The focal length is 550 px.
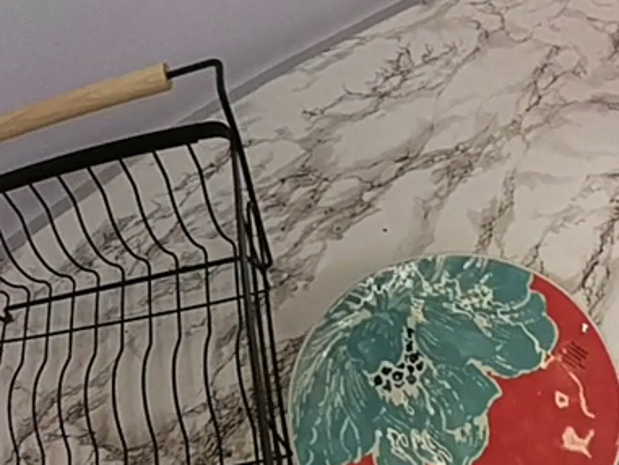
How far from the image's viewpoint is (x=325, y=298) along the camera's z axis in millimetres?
446

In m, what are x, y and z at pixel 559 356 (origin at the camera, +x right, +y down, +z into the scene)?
(0.165, 0.085, 0.333)

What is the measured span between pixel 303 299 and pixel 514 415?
19.5cm

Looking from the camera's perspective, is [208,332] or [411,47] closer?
[208,332]

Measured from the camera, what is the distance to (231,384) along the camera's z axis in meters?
0.419

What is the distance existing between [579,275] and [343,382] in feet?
0.717

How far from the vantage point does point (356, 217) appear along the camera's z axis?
19.06 inches

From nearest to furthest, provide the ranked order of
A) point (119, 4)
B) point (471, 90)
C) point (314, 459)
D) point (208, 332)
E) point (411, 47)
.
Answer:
point (314, 459)
point (208, 332)
point (119, 4)
point (471, 90)
point (411, 47)

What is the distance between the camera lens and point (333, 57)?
61.3 centimetres

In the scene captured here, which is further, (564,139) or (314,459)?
(564,139)

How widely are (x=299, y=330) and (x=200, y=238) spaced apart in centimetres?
13.6

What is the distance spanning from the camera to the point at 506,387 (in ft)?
1.093

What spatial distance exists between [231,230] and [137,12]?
23.3cm

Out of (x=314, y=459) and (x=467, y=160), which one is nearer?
(x=314, y=459)

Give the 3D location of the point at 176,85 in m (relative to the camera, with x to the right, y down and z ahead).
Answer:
(-0.148, -0.158, 0.577)

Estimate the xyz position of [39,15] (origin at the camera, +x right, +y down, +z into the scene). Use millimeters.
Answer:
(-253, -192, 437)

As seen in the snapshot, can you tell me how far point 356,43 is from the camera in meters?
0.623

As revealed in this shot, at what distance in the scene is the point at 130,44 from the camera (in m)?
0.514

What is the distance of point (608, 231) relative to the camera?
42.9 centimetres

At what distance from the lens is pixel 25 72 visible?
463mm

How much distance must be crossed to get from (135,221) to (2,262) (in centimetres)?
16.7

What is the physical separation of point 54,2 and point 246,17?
214 millimetres

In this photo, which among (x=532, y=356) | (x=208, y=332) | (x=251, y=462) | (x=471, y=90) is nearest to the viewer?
(x=532, y=356)
